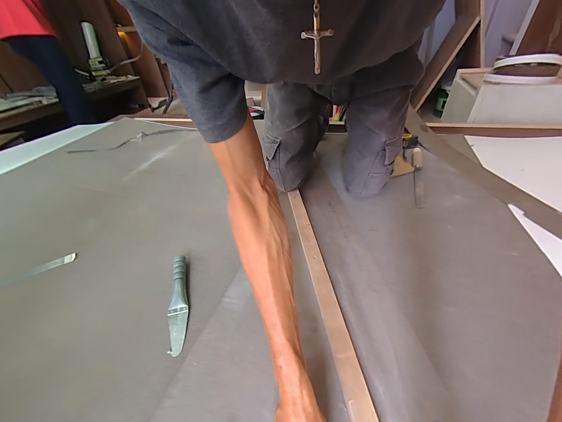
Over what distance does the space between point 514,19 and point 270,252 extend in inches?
103.98

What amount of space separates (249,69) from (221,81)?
32 millimetres

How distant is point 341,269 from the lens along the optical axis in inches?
20.24

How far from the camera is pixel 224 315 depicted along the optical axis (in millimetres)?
454

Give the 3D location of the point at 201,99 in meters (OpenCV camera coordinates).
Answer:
(-0.080, -0.112, 0.239)

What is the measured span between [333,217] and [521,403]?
0.444m

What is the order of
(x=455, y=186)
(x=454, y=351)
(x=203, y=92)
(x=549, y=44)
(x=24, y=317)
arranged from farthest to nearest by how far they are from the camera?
(x=549, y=44) → (x=455, y=186) → (x=24, y=317) → (x=454, y=351) → (x=203, y=92)

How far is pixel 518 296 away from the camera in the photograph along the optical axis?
1.429ft

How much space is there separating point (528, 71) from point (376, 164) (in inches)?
34.45

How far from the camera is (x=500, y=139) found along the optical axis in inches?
34.48

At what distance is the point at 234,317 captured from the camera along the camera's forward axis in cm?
45.1

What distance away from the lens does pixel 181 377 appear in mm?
373

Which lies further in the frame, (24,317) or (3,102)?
(3,102)

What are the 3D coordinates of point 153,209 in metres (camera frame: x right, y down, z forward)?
(-0.397, -0.003, 0.742)

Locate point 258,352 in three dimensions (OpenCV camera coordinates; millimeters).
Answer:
(-37, 235, 394)

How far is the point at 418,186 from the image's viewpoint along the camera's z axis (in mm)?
714

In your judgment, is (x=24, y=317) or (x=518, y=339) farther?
(x=24, y=317)

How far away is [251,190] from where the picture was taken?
321mm

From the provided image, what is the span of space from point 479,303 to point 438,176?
17.50 inches

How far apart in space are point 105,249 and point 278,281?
529 mm

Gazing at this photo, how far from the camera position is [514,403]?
1.037ft

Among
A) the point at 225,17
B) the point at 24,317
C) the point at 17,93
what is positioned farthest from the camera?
the point at 17,93
